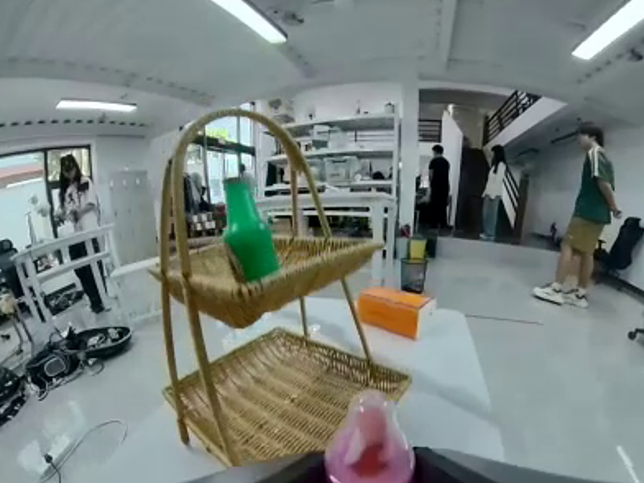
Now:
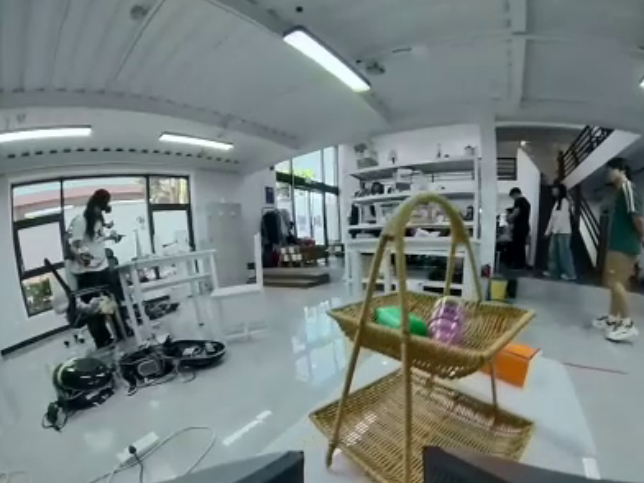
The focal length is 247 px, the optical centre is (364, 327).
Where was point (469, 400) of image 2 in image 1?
[344, 356]
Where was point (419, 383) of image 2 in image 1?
[295, 344]
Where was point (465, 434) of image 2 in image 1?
[337, 394]
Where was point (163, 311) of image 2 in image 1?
[69, 301]
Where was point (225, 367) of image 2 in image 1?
[133, 352]
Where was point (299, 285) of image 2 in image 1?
hidden
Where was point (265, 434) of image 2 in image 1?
hidden
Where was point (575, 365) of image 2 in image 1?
[490, 317]
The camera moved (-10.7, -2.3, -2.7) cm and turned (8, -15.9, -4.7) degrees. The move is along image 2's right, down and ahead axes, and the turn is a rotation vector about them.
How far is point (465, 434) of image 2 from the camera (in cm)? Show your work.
Same point in image 1: (337, 394)
Lens distortion: too large to triangulate
Depth by eye ≈ 33.5 cm
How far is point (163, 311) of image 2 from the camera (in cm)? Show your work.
Same point in image 1: (69, 301)
Lens distortion: too large to triangulate
Depth by eye ≈ 295.8 cm
